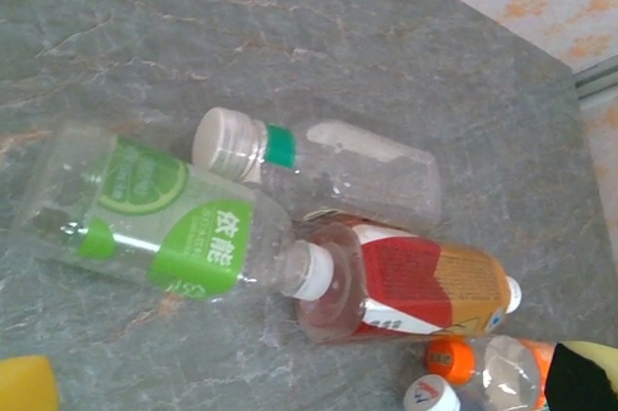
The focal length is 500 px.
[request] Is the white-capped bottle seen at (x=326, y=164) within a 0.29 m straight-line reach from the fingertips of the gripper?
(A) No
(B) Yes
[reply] B
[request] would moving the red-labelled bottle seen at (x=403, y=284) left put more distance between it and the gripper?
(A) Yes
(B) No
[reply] B
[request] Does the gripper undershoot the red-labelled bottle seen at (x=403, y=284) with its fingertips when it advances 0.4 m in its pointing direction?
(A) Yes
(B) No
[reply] B
